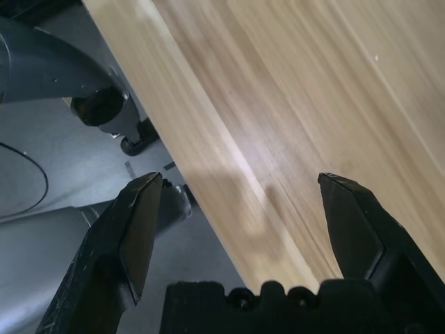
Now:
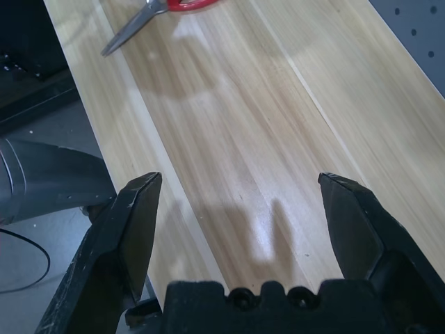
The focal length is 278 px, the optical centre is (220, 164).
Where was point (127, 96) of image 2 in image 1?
out of view
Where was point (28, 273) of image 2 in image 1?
[27, 198]
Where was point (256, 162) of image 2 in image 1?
out of view
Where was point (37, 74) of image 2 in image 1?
out of view
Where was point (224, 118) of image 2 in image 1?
out of view
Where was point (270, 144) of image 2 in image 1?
out of view
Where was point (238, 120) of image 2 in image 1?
out of view
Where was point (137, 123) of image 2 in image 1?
out of view
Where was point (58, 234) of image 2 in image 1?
[50, 159]
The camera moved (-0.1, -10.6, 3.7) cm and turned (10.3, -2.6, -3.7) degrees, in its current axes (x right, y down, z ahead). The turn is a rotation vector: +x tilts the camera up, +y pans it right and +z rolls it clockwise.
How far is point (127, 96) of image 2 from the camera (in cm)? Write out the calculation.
Match in image 1: out of view, so can't triangulate
Depth: about 25.4 cm
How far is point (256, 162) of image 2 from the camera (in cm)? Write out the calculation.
Match in image 1: out of view, so can't triangulate
Depth: about 23.3 cm
